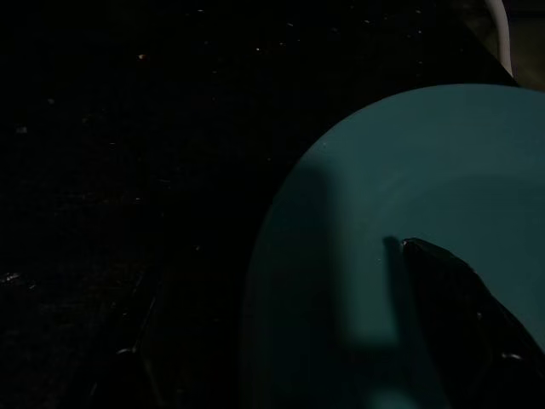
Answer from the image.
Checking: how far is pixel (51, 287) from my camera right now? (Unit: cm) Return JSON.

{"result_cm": 11.0}

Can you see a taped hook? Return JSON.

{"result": false}

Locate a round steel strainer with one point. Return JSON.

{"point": null}

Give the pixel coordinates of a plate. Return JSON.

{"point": [409, 170]}

